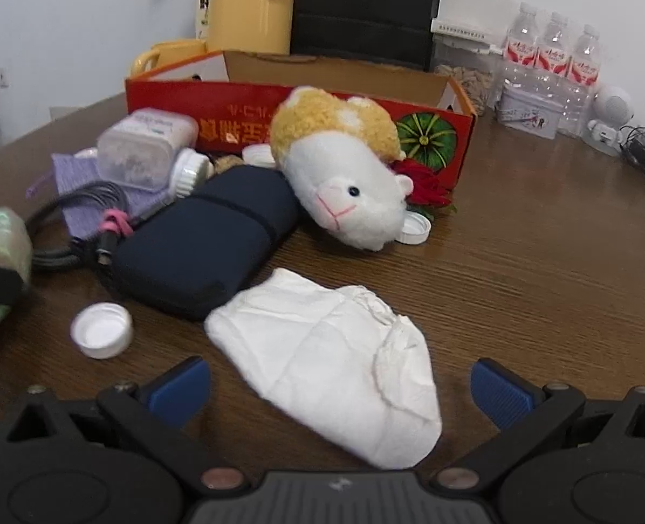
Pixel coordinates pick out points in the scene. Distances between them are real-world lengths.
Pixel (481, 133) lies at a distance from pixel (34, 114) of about 59.4 inches.
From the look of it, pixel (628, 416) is 2.5 inches from the camera.
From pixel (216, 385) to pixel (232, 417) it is 0.7 inches.
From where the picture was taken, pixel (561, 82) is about 22.5 inches away.
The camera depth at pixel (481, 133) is 20.3 inches.
